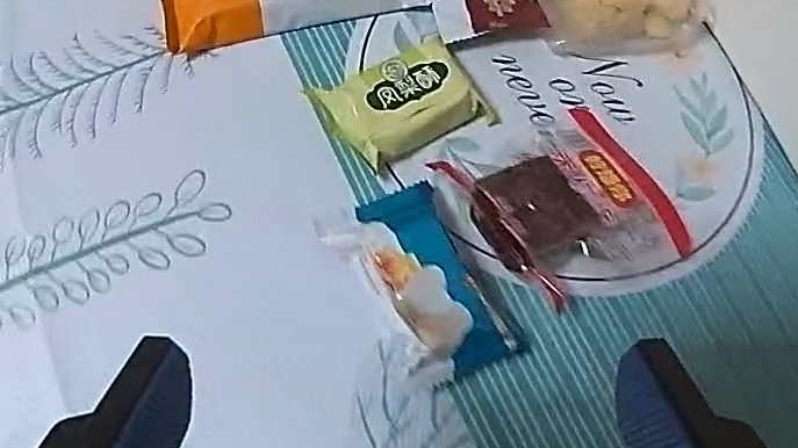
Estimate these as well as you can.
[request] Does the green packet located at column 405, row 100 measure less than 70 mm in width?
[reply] yes
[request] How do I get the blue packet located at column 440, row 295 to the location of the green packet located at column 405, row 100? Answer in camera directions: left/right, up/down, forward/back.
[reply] left 12 mm, up 73 mm, forward 49 mm
